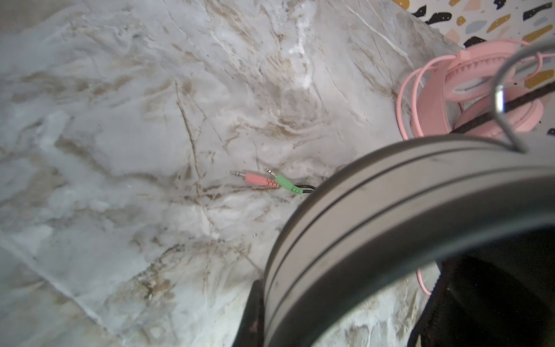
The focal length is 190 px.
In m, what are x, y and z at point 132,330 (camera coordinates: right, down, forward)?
(-0.102, 0.100, 0.141)

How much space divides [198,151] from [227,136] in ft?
0.104

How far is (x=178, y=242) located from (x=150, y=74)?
144 millimetres

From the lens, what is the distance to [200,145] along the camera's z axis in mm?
184

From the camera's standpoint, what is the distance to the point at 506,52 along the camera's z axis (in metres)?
0.291

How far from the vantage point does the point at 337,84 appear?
27.4cm

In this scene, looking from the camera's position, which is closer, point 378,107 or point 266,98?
point 266,98

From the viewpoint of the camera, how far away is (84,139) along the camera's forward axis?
0.493ft

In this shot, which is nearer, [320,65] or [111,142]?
[111,142]

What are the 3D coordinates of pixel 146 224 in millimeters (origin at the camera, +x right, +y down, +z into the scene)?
(-102, 31, 156)

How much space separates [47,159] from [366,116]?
13.45 inches

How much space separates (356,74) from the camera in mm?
294

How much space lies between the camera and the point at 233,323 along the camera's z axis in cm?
16.8

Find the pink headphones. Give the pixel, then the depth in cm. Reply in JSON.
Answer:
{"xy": [435, 99], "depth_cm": 29.2}

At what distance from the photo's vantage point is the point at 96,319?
5.30 inches

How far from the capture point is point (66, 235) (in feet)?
0.448

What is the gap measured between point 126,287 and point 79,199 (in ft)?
0.229

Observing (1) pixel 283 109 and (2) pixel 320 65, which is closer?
(1) pixel 283 109
